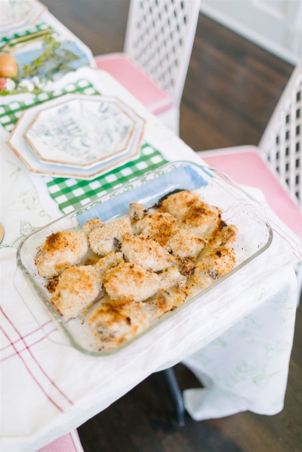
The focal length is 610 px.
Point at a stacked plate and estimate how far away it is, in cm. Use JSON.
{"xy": [77, 136], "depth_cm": 109.7}
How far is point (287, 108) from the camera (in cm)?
129.5
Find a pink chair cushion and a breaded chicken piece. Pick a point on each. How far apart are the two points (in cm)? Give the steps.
Pink chair cushion: at (135, 81), depth ≈ 151.1 cm
Breaded chicken piece: at (192, 213), depth ≈ 93.7 cm
Difference across the image ≈ 35.3 cm
Depth difference = 151.1 - 93.7 = 57.4 cm
Total distance = sqrt(difference across the image^2 + depth difference^2) = sqrt(35.3^2 + 57.4^2) = 67.4 cm
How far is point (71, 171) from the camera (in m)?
1.04
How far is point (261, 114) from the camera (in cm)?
207.2
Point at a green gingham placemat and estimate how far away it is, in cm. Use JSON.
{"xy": [101, 183], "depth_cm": 103.2}
